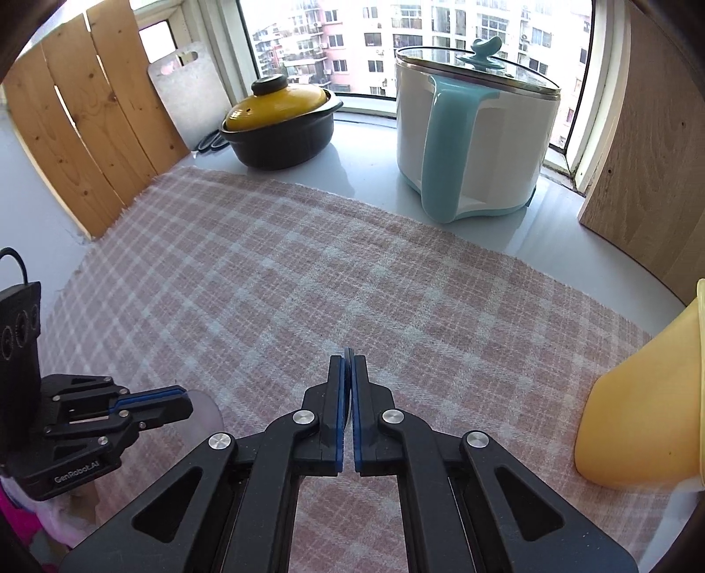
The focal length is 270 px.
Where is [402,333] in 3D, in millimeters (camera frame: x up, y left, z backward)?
(-30, -40, -196)

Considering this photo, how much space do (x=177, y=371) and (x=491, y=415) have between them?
10.01 inches

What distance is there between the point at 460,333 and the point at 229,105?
0.629m

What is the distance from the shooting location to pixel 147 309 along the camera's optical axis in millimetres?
238

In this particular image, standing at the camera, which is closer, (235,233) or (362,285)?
(362,285)

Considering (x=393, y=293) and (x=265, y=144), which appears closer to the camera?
(x=393, y=293)

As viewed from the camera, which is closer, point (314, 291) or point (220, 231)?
point (314, 291)

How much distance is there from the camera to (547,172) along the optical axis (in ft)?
0.950

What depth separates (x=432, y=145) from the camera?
0.532ft

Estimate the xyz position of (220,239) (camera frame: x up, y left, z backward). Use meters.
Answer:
(0.060, 0.142, -0.274)

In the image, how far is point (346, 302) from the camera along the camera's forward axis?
216 millimetres

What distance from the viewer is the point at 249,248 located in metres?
0.259

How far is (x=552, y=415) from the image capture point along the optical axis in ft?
0.472

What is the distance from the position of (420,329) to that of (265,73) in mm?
630

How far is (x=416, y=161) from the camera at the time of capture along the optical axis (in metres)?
0.236

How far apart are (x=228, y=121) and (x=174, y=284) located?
22.6 cm

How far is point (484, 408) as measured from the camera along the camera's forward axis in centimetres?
15.8

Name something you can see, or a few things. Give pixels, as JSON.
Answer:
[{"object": "yellow utensil holder", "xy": [648, 405]}]
